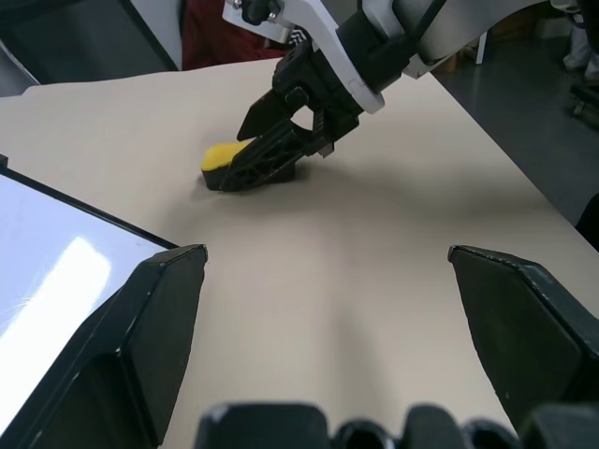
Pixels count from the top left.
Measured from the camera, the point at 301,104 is 24 centimetres away.
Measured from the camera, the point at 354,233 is 23 centimetres away.
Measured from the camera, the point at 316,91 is 23 centimetres away.
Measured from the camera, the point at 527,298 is 7 centimetres away.
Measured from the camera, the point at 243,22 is 21 centimetres away.
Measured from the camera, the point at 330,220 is 24 centimetres away.
